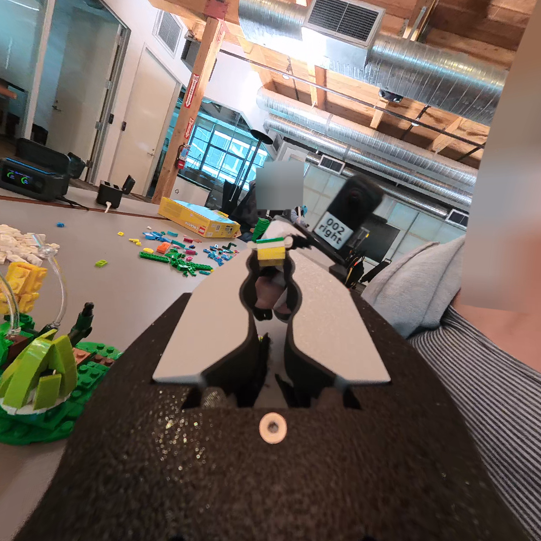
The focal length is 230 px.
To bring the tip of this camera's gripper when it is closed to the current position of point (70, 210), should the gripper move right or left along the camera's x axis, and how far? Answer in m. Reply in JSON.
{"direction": "left", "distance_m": 0.386}

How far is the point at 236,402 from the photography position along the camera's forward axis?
0.195 m

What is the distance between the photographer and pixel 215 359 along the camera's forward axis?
6.7 cm

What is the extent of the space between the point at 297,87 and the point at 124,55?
3.151 metres

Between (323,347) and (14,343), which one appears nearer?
(323,347)

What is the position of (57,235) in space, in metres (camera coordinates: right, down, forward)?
(-0.310, -0.051, 0.330)

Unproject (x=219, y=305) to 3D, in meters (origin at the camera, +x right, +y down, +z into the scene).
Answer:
(-0.020, 0.013, 0.087)

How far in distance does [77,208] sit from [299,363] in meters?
0.593

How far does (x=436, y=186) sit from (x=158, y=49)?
571.8cm

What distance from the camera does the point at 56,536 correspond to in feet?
0.121

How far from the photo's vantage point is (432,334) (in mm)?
281

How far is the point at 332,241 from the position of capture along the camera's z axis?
0.908ft

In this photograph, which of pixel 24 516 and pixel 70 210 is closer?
pixel 24 516

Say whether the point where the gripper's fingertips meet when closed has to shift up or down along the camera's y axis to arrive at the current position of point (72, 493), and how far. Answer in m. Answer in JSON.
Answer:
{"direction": "down", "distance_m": 0.052}

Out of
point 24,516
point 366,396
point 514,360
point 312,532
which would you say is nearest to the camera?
point 312,532

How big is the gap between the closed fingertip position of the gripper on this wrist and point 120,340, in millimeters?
166

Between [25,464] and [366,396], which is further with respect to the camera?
[25,464]

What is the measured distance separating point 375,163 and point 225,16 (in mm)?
3663

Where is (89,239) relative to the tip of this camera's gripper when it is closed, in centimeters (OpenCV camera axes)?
(-29.1, -4.0, 22.1)

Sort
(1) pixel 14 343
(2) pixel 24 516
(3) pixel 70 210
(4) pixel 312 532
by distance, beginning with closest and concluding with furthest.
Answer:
1. (4) pixel 312 532
2. (2) pixel 24 516
3. (1) pixel 14 343
4. (3) pixel 70 210

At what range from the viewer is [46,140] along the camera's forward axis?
390.8 cm

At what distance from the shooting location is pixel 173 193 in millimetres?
4638

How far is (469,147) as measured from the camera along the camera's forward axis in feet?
13.495

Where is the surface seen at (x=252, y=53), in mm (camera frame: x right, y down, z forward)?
(-329, -3872, 4048)

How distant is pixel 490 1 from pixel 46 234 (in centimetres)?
382.5

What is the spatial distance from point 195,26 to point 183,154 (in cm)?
258.7

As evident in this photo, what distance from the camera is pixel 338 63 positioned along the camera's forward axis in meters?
2.464
